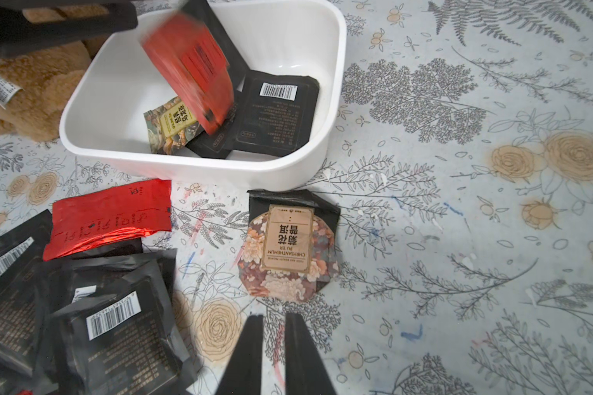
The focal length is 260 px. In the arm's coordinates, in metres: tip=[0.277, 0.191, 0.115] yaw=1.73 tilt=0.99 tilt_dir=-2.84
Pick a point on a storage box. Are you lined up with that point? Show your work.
Storage box: pixel (288, 33)
Where the gripper would land if lowered vertically: (306, 332)
Offset right in the picture ~ 0.002 m
Offset up in the picture ~ 0.238 m
Picture right, in the arm's axes = (cos(yaw), sin(yaw)) = (cos(1.73), sin(1.73)) = (-0.159, 0.987)
Picture up, in the arm's axes = (-sin(yaw), cos(yaw)) = (-0.987, -0.159)
Move = offset right * picture right + offset up * picture up = 0.002 * (-0.159, 0.987) + 0.238 * (-0.987, -0.159) = (-0.235, -0.036) m
New position = tip + move = (0.277, 0.191) + (-0.235, -0.036) = (0.042, 0.155) m
Distance to move = sqrt((-0.235)**2 + (-0.036)**2) = 0.238 m
Lined up (within 0.02 m)? 0.238 >= 0.02, so no
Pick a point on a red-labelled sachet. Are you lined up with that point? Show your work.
Red-labelled sachet: pixel (110, 215)
Where the gripper would land if lowered vertically: (306, 332)
Offset right in the picture ~ -0.160 m
Offset up in the picture ~ 0.081 m
Picture right, in the arm's axes = (cos(yaw), sin(yaw)) = (cos(1.73), sin(1.73)) = (-0.159, 0.987)
Picture up, in the arm's axes = (-sin(yaw), cos(yaw)) = (-0.987, -0.159)
Move = offset right * picture right + offset up * picture up = -0.160 * (-0.159, 0.987) + 0.081 * (-0.987, -0.159) = (-0.055, -0.171) m
New position = tip + move = (0.277, 0.191) + (-0.055, -0.171) = (0.222, 0.020) m
Distance to move = sqrt((-0.055)**2 + (-0.171)**2) = 0.180 m
Lined up (within 0.02 m)? 0.180 >= 0.02, so no
